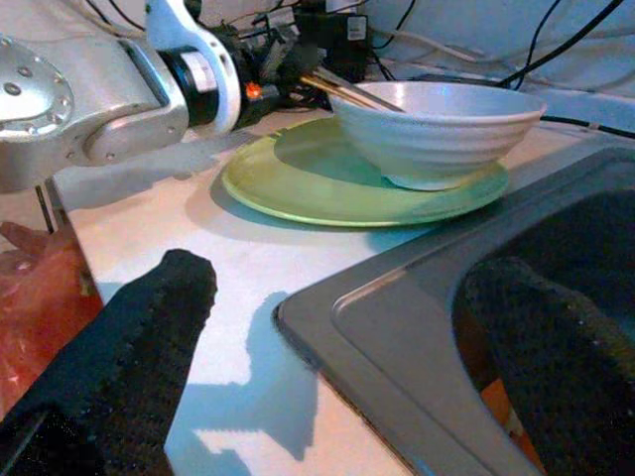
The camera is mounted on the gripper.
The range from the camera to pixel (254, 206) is 10.6 inches.
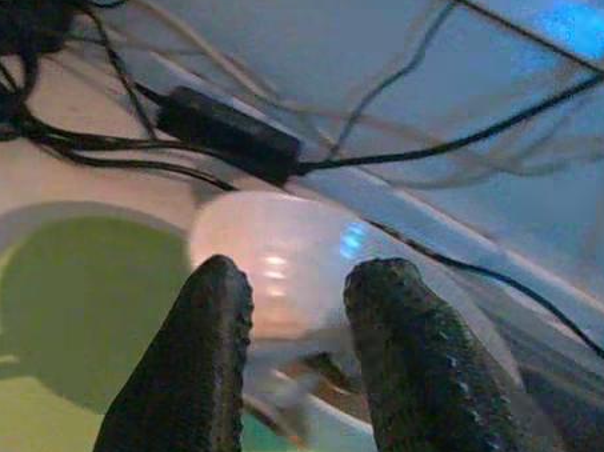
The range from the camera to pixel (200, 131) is 18.5 inches.
